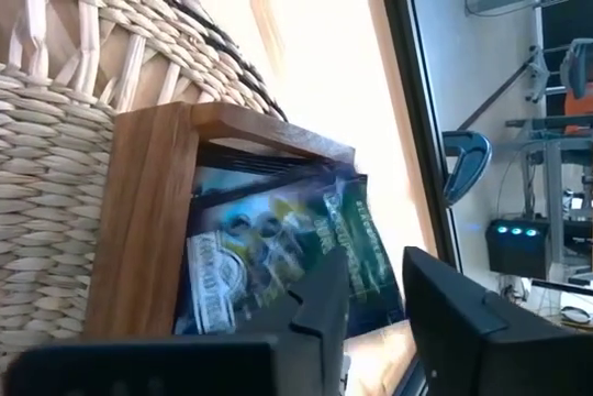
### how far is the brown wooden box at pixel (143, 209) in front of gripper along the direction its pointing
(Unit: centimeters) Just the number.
1.0

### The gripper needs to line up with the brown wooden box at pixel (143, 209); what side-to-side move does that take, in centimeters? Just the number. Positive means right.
-7.7

